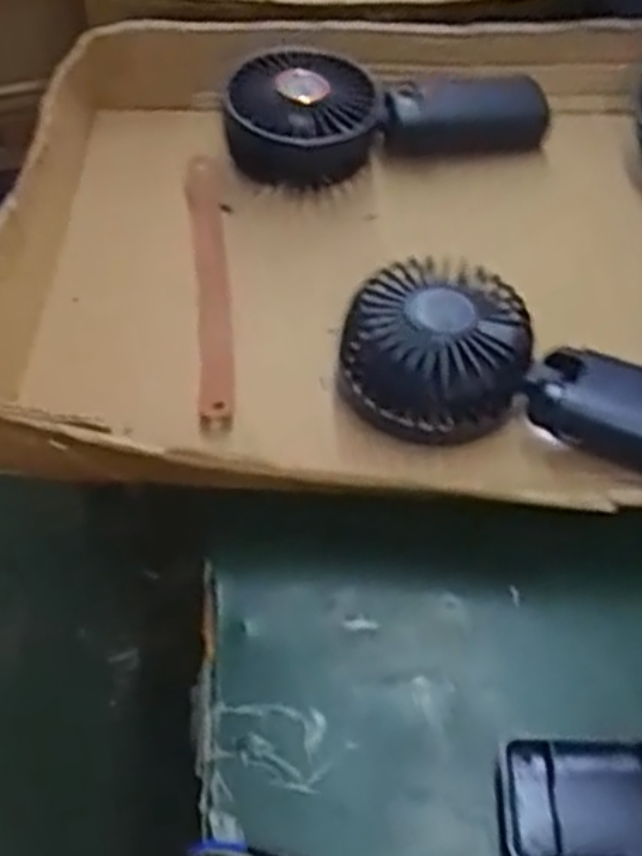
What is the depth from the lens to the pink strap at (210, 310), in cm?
51.4
